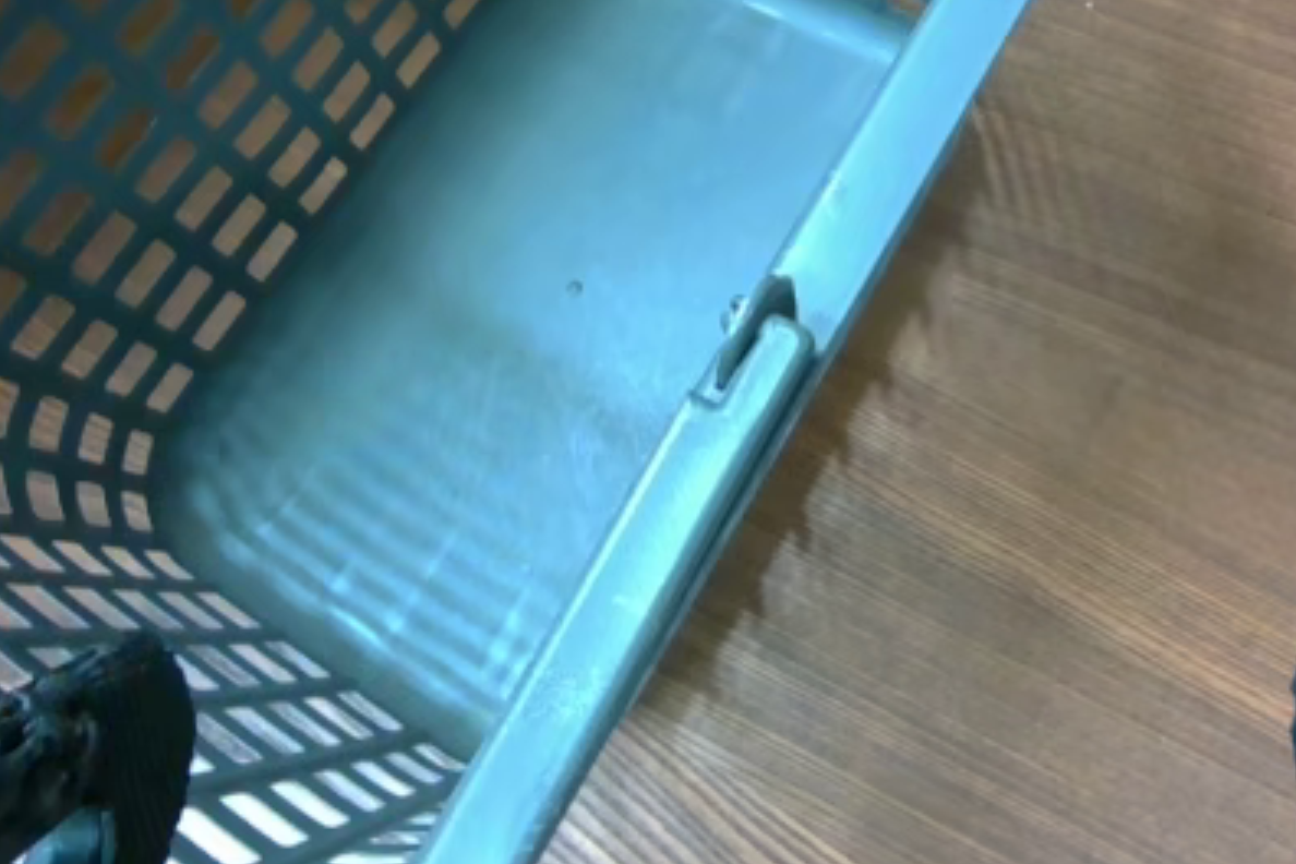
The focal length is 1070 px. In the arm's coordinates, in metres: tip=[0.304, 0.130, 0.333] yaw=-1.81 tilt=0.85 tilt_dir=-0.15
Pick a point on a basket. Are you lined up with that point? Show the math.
Basket: pixel (338, 83)
Going straight down, the gripper lands at: (832, 734)
Offset right in the picture: about -0.201 m
Offset up in the picture: about 0.256 m
Picture right, in the arm's axes = (cos(yaw), sin(yaw)) = (cos(-1.81), sin(-1.81)) = (-0.237, -0.972)
Picture up, in the arm's axes = (-sin(yaw), cos(yaw)) = (0.972, -0.237)
Move = offset right * picture right + offset up * picture up = -0.201 * (-0.237, -0.972) + 0.256 * (0.972, -0.237) = (0.296, 0.135) m
Target = tip + move = (0.304, 0.130) + (0.296, 0.135) = (0.600, 0.265) m
Length of the move = sqrt(0.296^2 + 0.135^2) = 0.325 m
Lined up (within 0.02 m)? 0.325 >= 0.02, so no
